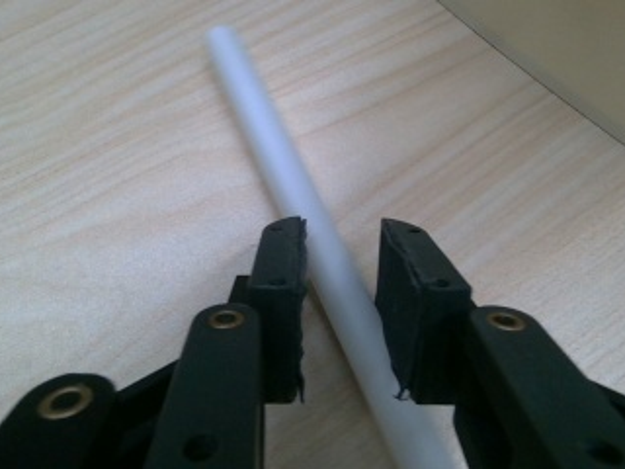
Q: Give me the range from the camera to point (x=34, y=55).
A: Somewhere near 14.2 cm.
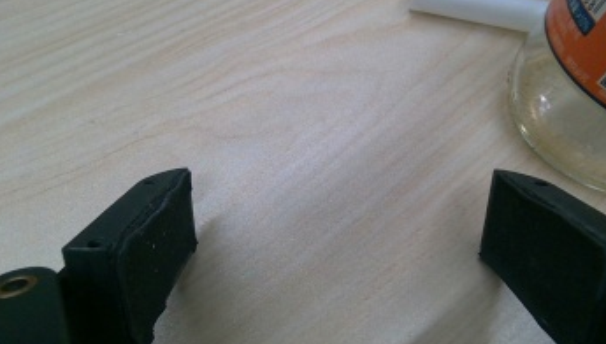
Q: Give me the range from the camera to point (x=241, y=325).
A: Somewhere near 9.1 cm.
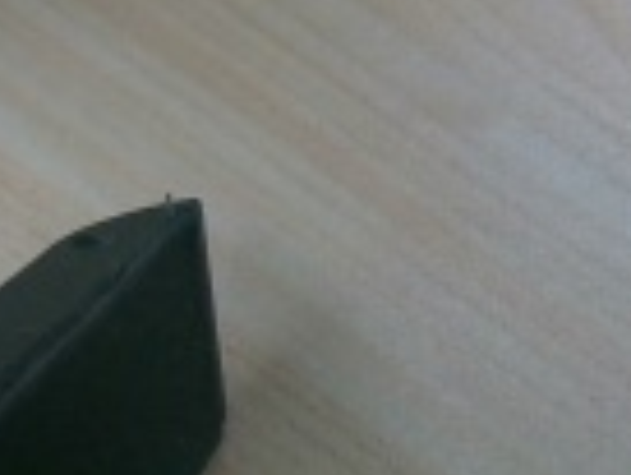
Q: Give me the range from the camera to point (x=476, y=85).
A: Somewhere near 11.7 cm.
